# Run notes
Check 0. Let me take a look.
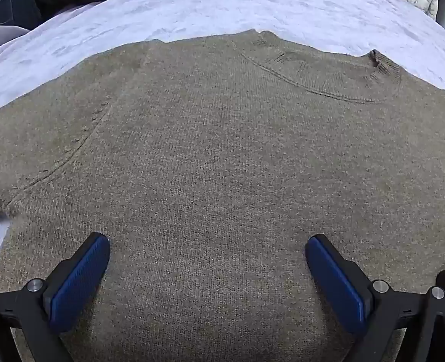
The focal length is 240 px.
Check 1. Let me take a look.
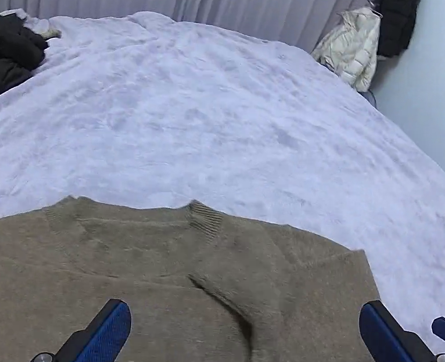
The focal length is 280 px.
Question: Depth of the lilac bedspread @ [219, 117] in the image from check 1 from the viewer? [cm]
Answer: Approximately 47.5 centimeters

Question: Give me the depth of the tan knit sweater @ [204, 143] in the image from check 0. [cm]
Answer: Approximately 12.7 centimeters

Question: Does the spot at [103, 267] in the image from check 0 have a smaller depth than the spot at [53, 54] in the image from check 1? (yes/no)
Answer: Yes

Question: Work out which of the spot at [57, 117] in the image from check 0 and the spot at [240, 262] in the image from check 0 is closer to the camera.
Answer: The spot at [240, 262] in the image from check 0

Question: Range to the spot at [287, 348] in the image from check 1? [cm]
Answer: Approximately 19.1 centimeters

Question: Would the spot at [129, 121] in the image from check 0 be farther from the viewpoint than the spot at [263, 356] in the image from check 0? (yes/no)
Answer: Yes

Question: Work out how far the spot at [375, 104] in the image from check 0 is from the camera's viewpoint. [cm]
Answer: Approximately 15.3 centimeters

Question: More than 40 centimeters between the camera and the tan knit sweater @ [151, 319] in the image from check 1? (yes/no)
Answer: No

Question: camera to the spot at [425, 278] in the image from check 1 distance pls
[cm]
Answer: Approximately 28.6 centimeters

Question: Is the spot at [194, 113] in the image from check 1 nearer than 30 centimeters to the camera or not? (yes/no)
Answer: No

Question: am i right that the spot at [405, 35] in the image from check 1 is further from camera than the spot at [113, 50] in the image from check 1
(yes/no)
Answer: Yes

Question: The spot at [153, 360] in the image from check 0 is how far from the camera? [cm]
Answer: Approximately 7.1 centimeters

